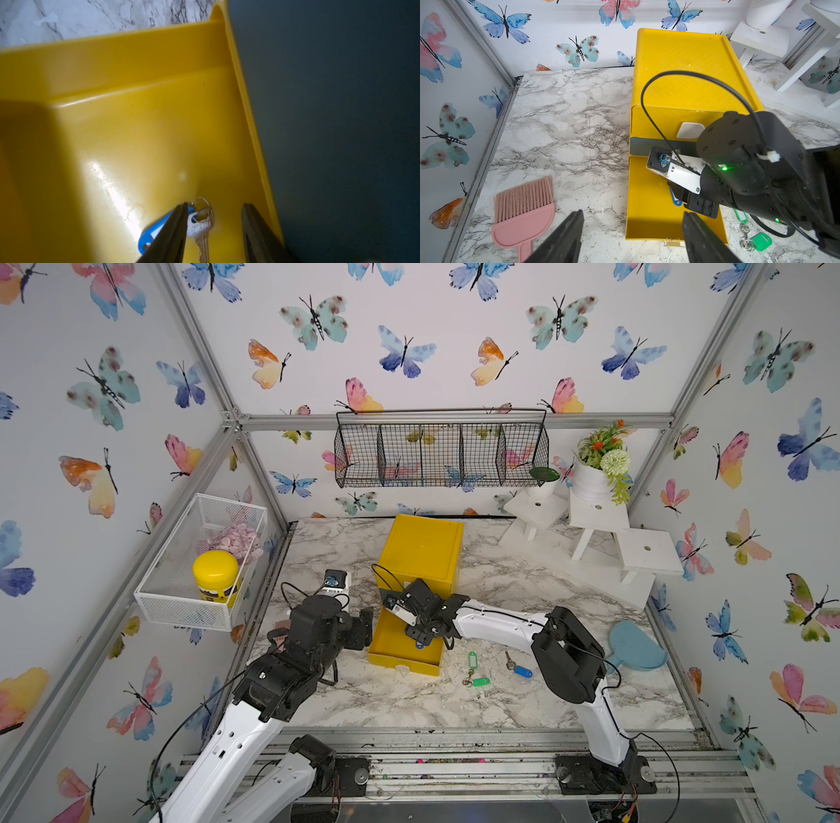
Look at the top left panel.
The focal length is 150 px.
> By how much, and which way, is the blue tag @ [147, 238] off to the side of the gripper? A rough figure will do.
Something like 5 cm left.
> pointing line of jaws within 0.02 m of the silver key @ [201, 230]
no
